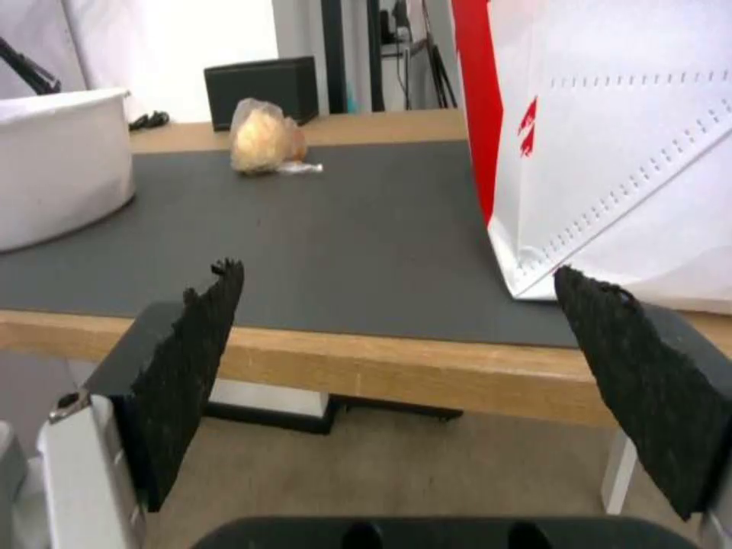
> Where in the image do you see the red-and-white takeout bag, and how far from the camera (in meters)?
<611, 145>, 0.200 m
> hey which is further back, the tan wrapped ball or pixel <87, 348>
Use a full sentence.
Between the tan wrapped ball and pixel <87, 348>, the object deeper in the scene is the tan wrapped ball.
